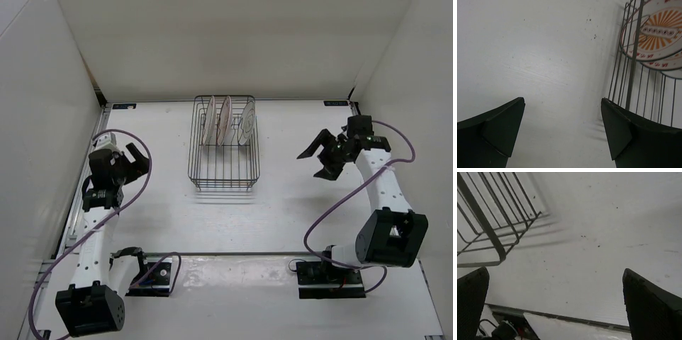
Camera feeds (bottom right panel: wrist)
Compared with the dish rack at (473, 200), is pixel (628, 339) closer to the camera?
A: No B: Yes
A
Which of pixel (495, 203) and pixel (478, 234) is at the greater distance from the camera?
A: pixel (495, 203) B: pixel (478, 234)
B
Let me know the depth of pixel (562, 288).
A: 33.3 centimetres B: 93.6 centimetres C: 47.0 centimetres D: 66.3 centimetres
C
Determine whether pixel (562, 250) or pixel (458, 191) is closer to the camera.
A: pixel (562, 250) B: pixel (458, 191)
A
What depth does the camera see pixel (465, 208) at?
A: 50.1 centimetres B: 24.1 centimetres
A
